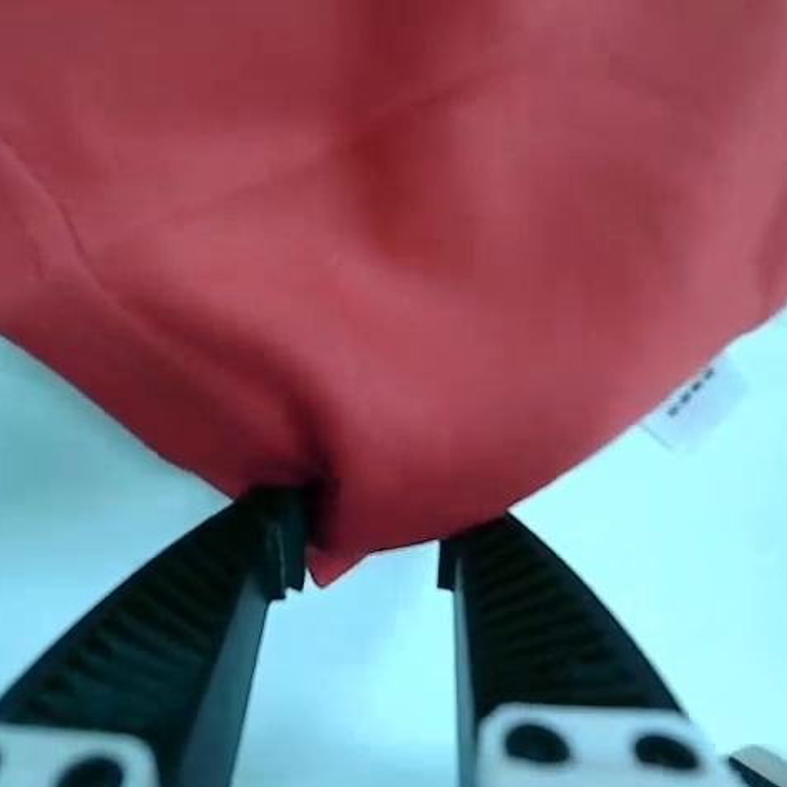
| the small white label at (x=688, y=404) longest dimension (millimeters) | 17 |
